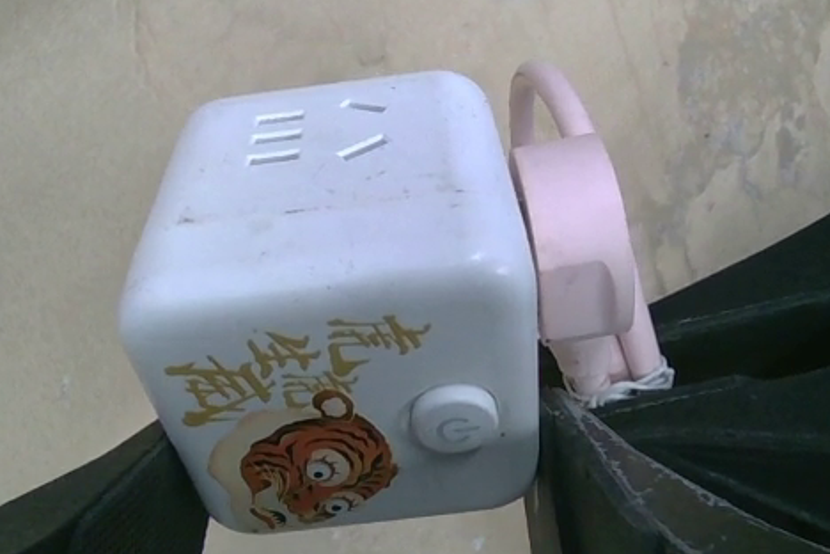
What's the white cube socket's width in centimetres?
It's about 5.4 cm across.
